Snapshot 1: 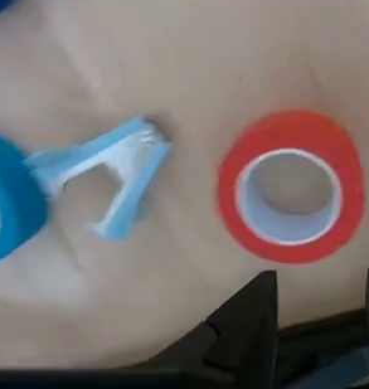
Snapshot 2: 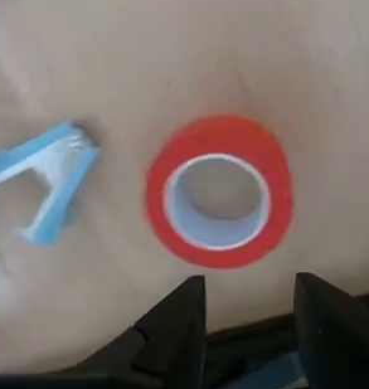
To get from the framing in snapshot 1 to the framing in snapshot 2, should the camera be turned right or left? right
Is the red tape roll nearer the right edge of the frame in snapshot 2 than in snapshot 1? no
